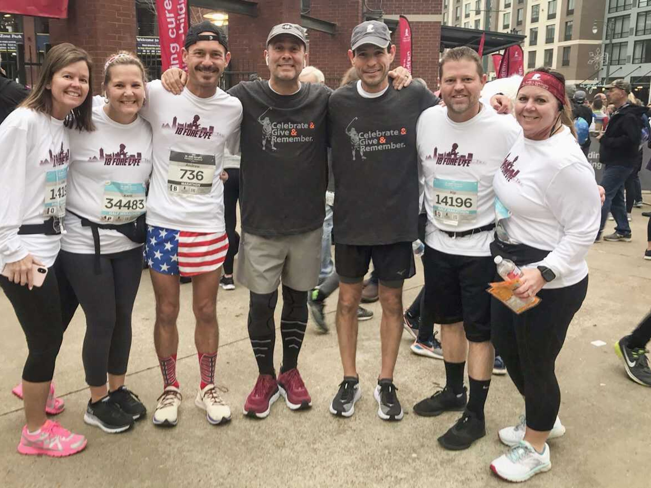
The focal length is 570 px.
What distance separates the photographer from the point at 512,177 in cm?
254

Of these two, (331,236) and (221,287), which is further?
(221,287)

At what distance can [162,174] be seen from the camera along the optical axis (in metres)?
2.90

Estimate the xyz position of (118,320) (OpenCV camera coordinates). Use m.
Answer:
(-1.08, 0.40, 2.96)

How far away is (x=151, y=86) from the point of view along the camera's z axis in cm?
291

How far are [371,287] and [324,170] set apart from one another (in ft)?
6.48

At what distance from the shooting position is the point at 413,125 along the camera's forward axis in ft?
9.96

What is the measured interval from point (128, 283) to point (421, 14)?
17.7 meters

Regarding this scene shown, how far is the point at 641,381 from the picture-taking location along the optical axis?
3616 millimetres

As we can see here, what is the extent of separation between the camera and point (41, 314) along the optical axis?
254 cm

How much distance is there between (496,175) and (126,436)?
2.27 metres

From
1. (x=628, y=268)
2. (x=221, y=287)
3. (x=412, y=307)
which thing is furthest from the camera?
(x=628, y=268)

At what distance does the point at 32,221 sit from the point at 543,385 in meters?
2.40

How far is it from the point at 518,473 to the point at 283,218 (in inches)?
66.2

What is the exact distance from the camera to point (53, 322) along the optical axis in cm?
260

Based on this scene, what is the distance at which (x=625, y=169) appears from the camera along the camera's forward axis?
7456mm

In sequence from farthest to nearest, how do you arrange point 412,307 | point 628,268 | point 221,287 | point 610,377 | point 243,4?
point 243,4 → point 628,268 → point 221,287 → point 412,307 → point 610,377

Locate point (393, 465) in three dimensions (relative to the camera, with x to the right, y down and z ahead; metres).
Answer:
(0.32, 1.06, 2.74)

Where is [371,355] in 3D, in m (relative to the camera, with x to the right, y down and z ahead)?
(0.32, 0.78, 3.98)

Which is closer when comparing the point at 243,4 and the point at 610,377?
the point at 610,377

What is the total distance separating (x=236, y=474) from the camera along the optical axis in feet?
8.64

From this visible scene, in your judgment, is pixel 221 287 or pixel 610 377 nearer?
pixel 610 377

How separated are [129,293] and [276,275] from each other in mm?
794
